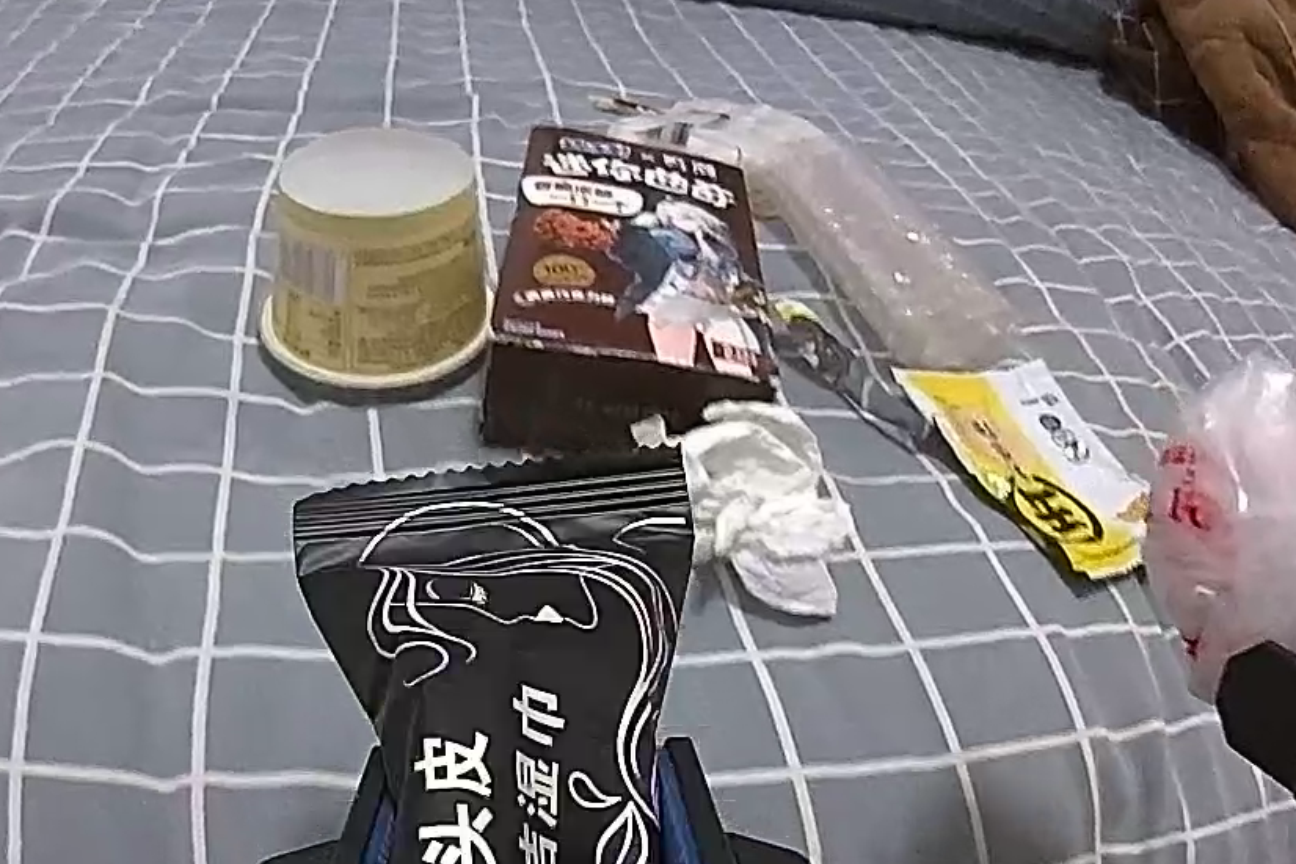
(1) Should a planner that only sees the left half of the picture be able to grasp the yellow cup?
Solution: yes
(2) Suppose a laser rangefinder on the camera measures both. Which reflection returns later, the yellow cup or the black wet-wipe packet at x=496, y=613?
Solution: the yellow cup
(3) Measuring sideways from the yellow cup, which edge of the frame, left or right, could a ruler reach in the shortest distance?
Solution: left
(4) Would a depth camera at this viewpoint give the yellow cup a lesser depth reading than the black wet-wipe packet at x=496, y=613?
Solution: no
